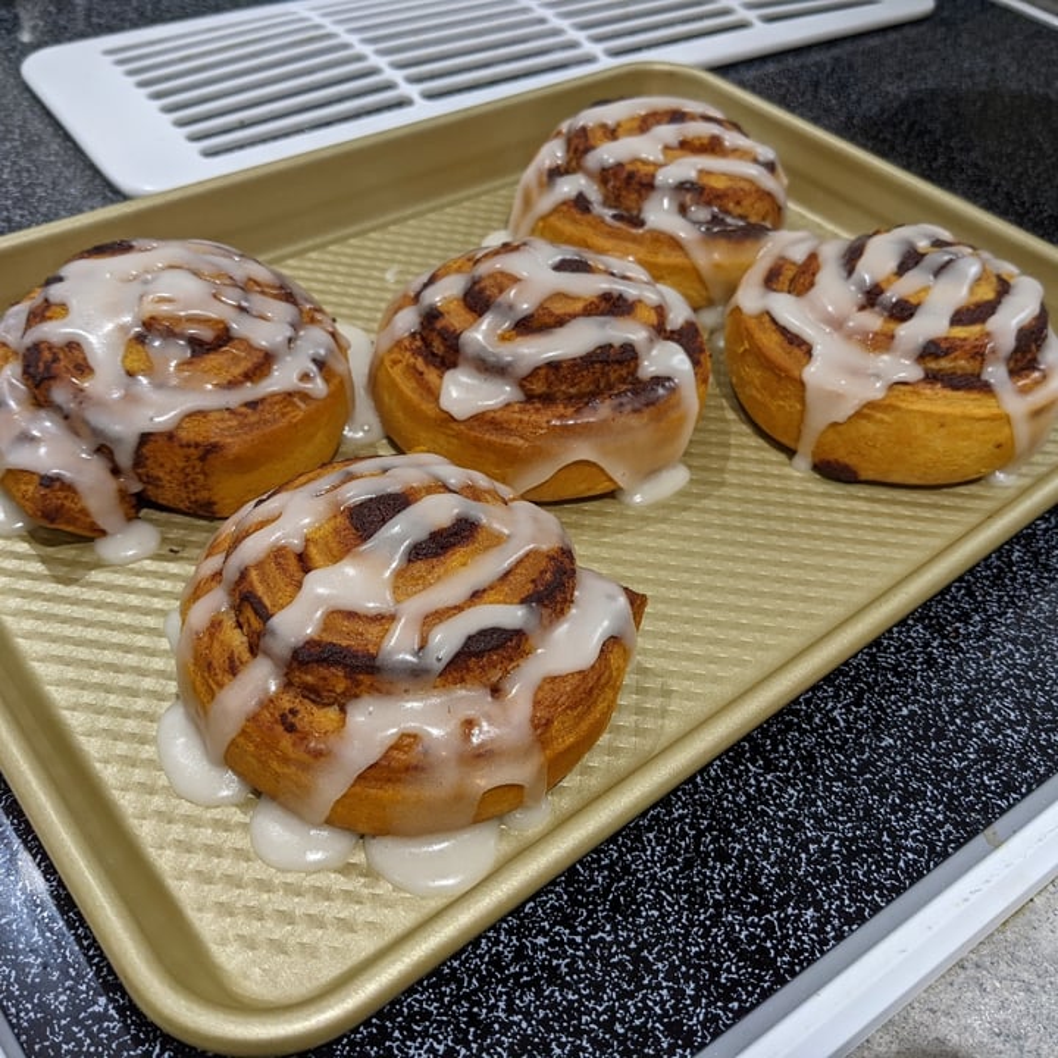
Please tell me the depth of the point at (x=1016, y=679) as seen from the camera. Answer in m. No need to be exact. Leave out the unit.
0.43
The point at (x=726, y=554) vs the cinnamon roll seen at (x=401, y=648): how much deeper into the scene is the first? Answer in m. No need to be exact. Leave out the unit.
0.09
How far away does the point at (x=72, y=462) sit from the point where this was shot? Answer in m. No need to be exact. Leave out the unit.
0.42
